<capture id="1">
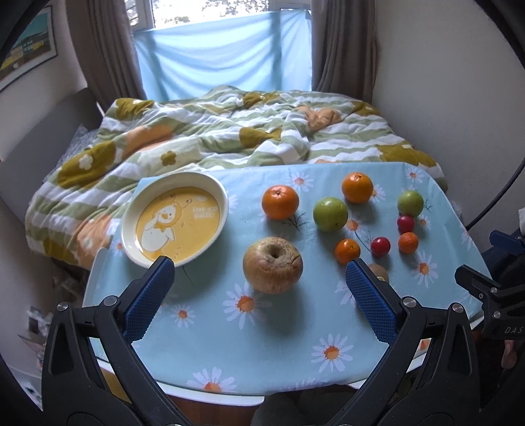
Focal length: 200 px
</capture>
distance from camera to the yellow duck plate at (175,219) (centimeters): 33
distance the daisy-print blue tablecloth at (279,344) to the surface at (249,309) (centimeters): 6
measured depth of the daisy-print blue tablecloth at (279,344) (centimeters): 20
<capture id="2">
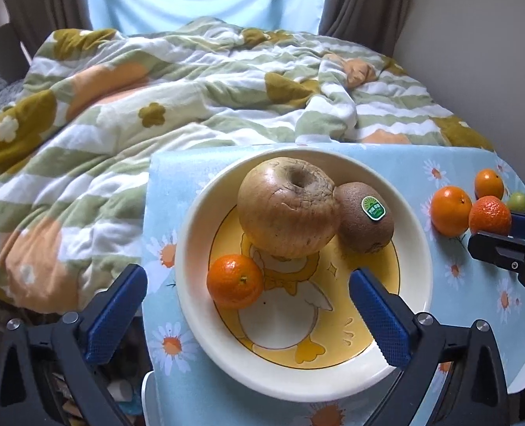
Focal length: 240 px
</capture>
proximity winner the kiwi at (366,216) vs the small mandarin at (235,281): small mandarin
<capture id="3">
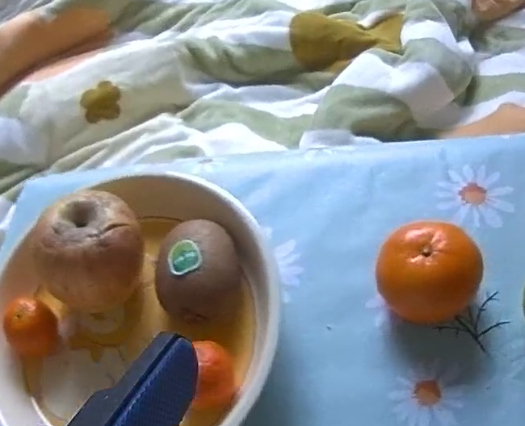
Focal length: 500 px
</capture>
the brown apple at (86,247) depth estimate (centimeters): 26
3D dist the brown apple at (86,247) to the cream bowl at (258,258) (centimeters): 10
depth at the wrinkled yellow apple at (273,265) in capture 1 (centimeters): 21
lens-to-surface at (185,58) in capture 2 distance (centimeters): 61
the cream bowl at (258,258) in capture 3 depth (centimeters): 28
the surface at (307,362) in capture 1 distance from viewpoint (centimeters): 18
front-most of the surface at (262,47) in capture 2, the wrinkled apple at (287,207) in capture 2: wrinkled apple at (287,207) in capture 2
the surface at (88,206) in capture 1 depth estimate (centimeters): 59
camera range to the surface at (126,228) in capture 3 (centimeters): 28
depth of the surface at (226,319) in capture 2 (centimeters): 15
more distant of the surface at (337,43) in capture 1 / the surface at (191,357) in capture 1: surface at (337,43) in capture 1
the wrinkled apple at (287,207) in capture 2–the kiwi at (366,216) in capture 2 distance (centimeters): 7
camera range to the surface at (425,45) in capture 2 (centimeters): 78
